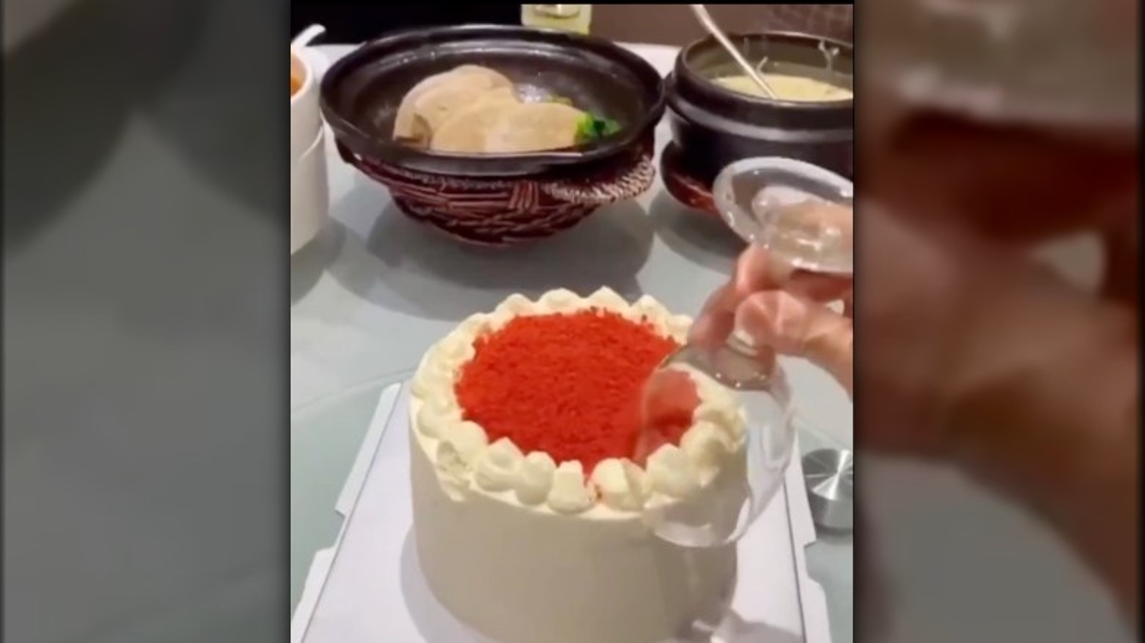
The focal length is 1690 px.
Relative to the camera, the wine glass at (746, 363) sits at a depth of 30.3in.
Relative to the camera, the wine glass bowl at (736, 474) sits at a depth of 32.6in.
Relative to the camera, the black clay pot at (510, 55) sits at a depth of 46.6in.
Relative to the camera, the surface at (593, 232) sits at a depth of 45.0in.
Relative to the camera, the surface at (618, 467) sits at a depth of 32.5in.
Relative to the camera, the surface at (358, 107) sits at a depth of 44.3in.
